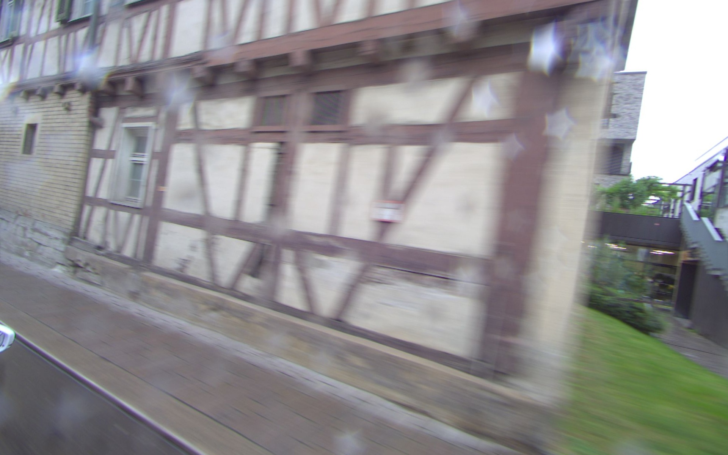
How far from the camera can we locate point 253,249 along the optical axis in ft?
14.8

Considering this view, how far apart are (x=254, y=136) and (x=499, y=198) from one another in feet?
10.2

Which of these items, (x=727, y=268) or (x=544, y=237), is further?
(x=727, y=268)

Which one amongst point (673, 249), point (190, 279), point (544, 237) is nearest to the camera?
point (544, 237)

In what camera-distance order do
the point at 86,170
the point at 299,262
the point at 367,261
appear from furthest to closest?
the point at 86,170 → the point at 299,262 → the point at 367,261

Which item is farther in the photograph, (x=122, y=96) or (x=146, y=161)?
(x=122, y=96)

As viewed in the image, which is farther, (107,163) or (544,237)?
(107,163)

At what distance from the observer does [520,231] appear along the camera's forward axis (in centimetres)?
303

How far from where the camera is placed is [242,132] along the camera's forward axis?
15.8 feet

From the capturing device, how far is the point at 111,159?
652cm

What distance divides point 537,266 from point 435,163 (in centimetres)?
122

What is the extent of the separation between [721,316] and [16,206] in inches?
781

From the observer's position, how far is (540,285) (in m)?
2.94

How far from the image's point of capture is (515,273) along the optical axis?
9.96 feet

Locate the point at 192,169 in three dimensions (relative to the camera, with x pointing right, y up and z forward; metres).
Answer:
(-2.44, 0.93, 5.26)

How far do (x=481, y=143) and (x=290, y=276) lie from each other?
2.41 meters

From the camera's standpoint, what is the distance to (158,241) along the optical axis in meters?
5.53

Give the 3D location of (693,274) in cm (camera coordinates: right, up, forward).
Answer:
(1569, -171, 1789)

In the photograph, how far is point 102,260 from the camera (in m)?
6.09

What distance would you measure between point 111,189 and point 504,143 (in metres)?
6.39

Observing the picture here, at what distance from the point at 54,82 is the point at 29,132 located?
1.85 meters

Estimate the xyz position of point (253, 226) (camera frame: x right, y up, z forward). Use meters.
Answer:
(-1.37, 0.13, 4.56)

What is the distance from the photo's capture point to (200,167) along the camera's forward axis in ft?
17.1
